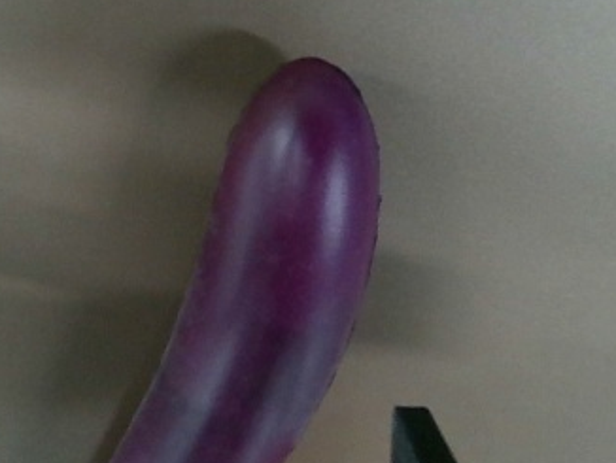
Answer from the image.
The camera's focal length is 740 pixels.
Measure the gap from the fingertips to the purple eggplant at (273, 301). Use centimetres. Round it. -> approximately 4 cm
